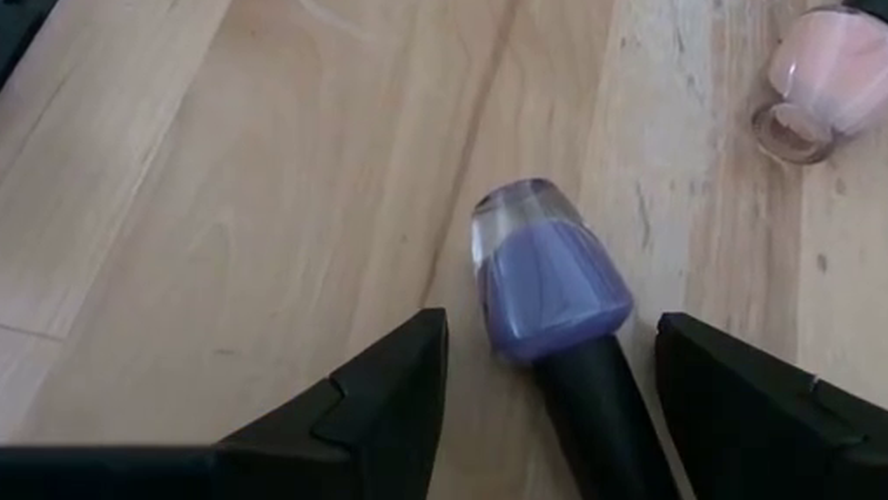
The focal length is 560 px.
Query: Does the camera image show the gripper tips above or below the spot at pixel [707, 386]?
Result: Above.
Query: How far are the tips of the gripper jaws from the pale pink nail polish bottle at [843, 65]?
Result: About 7.7 cm.
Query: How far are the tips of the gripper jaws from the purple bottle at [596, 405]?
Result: About 2.0 cm.
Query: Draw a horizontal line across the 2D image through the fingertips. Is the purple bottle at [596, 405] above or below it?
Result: Below.
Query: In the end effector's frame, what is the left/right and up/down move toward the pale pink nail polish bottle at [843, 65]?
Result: Right 5.7 cm / up 4.8 cm.
